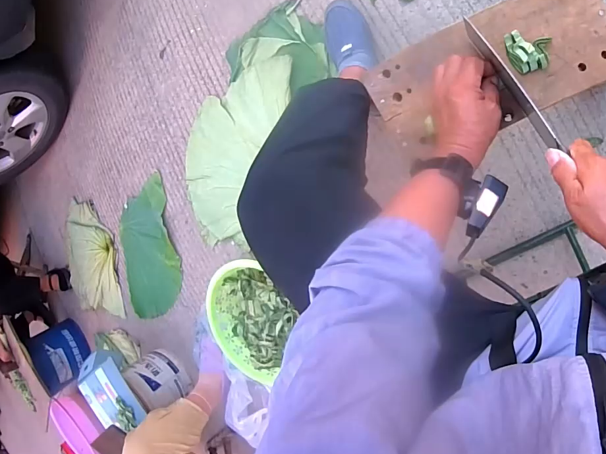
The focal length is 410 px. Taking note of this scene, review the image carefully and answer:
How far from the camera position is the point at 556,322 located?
14.01 inches

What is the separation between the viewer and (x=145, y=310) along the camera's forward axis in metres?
1.285

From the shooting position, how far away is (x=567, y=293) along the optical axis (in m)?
0.364

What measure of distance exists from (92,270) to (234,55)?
921 millimetres

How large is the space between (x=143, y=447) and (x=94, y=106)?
1.030 metres

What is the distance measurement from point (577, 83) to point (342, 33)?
45.8 centimetres

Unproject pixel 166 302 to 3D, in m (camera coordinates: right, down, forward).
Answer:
(-0.445, 0.224, 1.231)

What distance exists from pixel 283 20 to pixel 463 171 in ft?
2.084

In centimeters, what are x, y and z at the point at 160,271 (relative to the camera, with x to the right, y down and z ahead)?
(-44.7, 12.4, 119.7)

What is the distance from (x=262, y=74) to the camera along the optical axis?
34.30 inches

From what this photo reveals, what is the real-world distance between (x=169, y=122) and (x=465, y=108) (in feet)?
2.877

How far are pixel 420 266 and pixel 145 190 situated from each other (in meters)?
1.018

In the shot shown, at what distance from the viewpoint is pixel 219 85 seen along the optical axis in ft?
3.126

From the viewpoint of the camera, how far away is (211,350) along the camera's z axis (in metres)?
1.120

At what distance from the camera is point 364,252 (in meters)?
0.346

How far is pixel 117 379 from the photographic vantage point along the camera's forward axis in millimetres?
1031

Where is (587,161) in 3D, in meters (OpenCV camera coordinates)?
(0.280, -0.074, 0.333)

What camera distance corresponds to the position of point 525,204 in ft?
2.252
